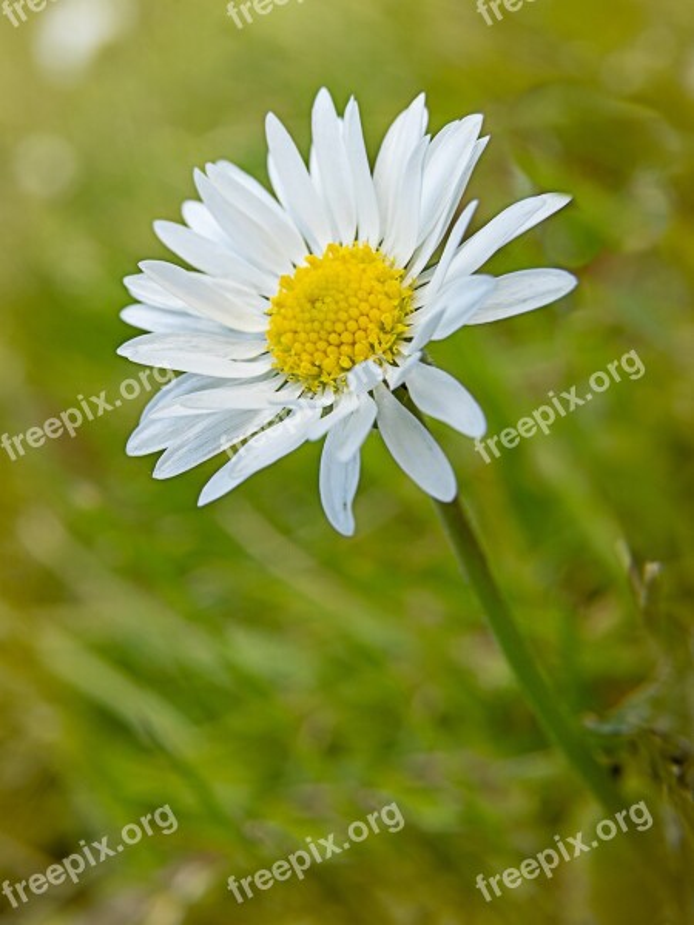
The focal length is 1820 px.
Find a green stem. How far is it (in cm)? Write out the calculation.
Pixel: (525, 659)
Edges: (438, 501), (608, 807)
Apparent size = √((608 - 438)² + (807 - 501)²) = 350 px
Physical size ≈ 1.8 cm
Depth = focal length · physical size / apparent size = 1820 · 1.8 / 350 = 9.4 cm
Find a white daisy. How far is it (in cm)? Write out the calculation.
Pixel: (326, 306)
Edges: (131, 454), (486, 142)
Apparent size = √((486 - 131)² + (454 - 142)²) = 473 px
Physical size ≈ 2.4 cm
Depth = focal length · physical size / apparent size = 1820 · 2.4 / 473 = 9.2 cm
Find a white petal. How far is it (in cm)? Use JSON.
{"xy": [333, 168], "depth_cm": 9.4}
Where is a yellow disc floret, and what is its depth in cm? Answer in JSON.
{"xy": [338, 315], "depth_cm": 9.2}
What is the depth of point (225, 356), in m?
0.095
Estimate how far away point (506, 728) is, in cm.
12.9
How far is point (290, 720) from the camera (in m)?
0.133
